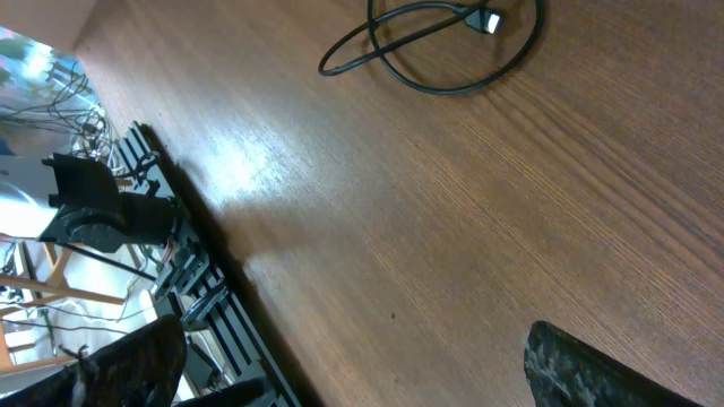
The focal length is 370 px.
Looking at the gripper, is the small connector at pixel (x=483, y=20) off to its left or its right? Right.
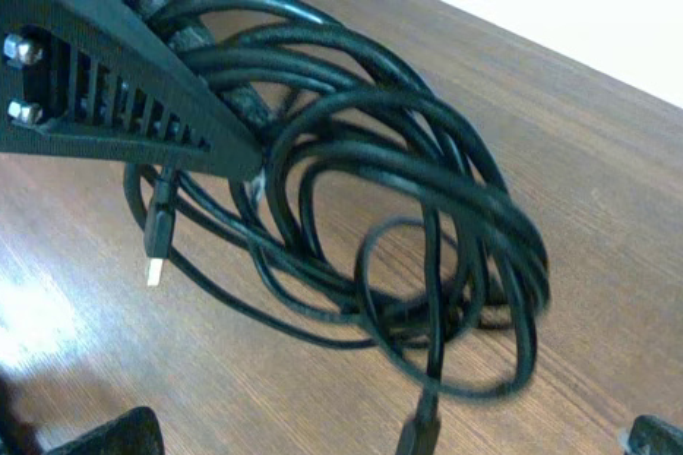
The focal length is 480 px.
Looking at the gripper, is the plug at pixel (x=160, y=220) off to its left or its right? Left.
